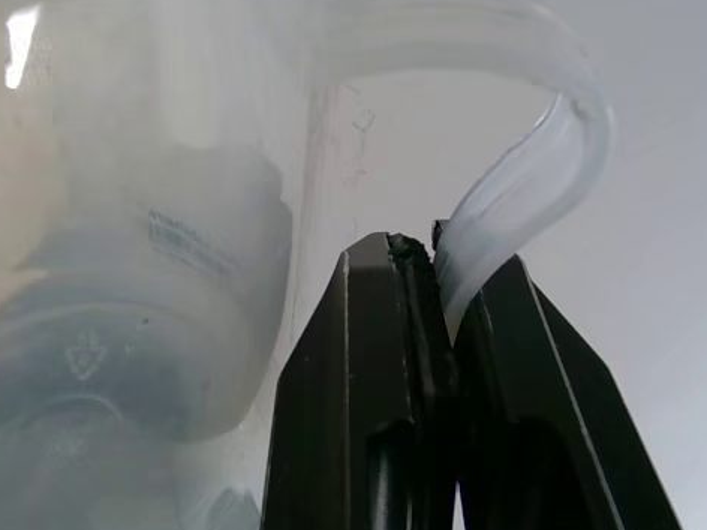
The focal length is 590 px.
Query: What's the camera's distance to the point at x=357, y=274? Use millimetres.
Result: 72
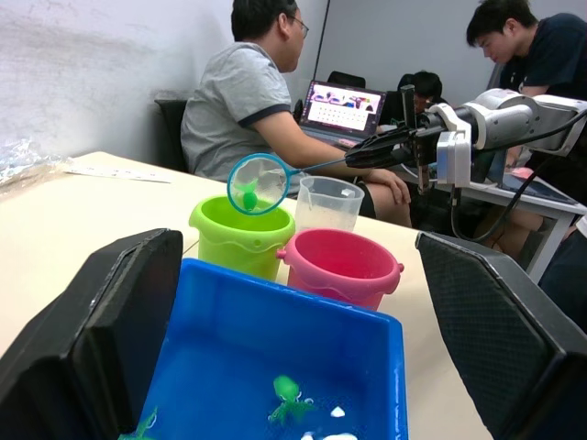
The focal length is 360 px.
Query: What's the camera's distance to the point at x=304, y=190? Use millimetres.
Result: 475
